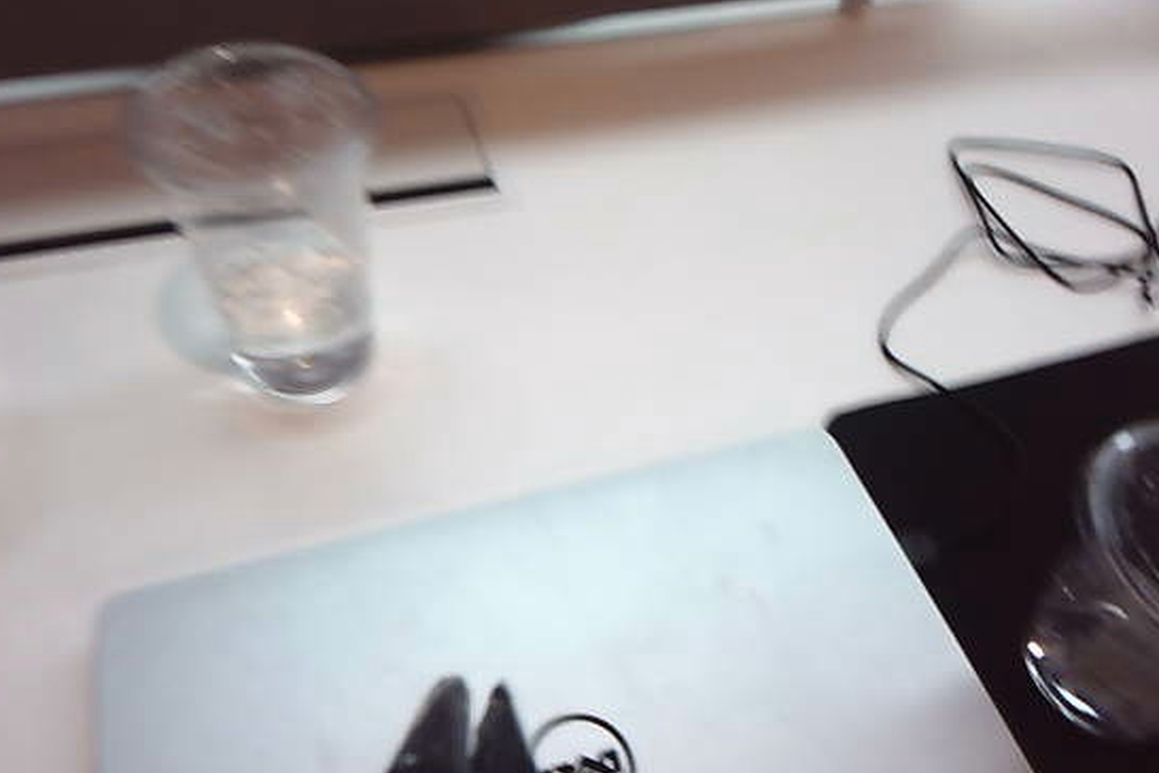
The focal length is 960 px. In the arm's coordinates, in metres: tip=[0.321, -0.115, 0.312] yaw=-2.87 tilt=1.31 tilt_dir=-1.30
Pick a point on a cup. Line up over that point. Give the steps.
Cup: pixel (1136, 574)
Where the gripper would land: below the image
Offset right in the image ≈ 0.201 m
Offset up in the image ≈ 0.135 m
Image right, in the arm's axes = (cos(yaw), sin(yaw)) = (cos(-2.87), sin(-2.87)) = (-0.963, -0.268)
Image up, in the arm's axes = (-sin(yaw), cos(yaw)) = (0.268, -0.963)
Move = offset right × image right + offset up × image up = 0.201 × (-0.963, -0.268) + 0.135 × (0.268, -0.963) = (-0.157, -0.184) m
New position = tip + move = (0.321, -0.115) + (-0.157, -0.184) = (0.164, -0.299) m
Distance to move = √((-0.157)² + (-0.184)²) = 0.242 m
Already lined up (within 0.02 m)? 0.242 ≥ 0.02, so no
